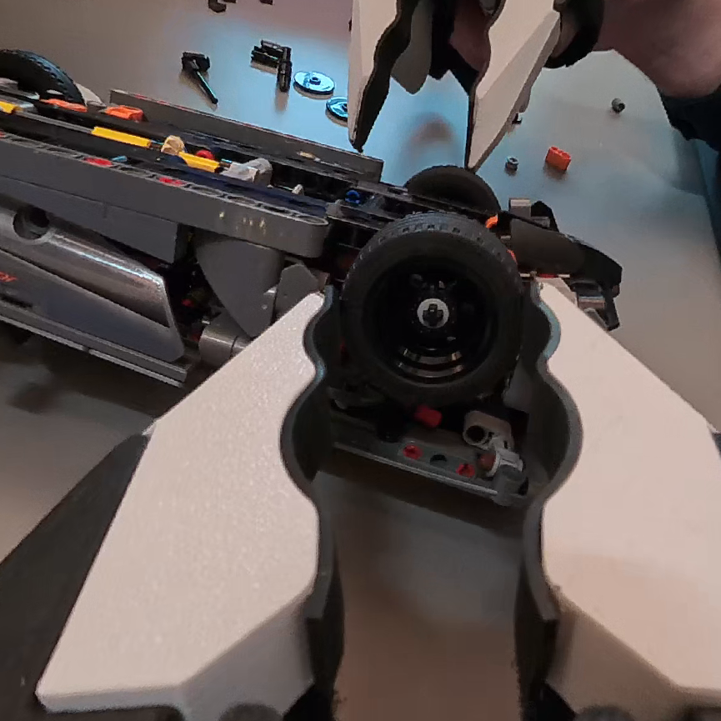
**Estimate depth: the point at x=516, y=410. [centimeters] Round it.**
Depth: 18 cm.

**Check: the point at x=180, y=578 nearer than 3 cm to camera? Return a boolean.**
False

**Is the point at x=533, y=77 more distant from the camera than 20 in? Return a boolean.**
False

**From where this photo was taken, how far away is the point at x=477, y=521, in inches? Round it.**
The depth is 9 in.

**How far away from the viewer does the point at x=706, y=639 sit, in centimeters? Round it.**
Approximately 6 cm.

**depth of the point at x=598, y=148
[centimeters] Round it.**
43 cm from the camera.

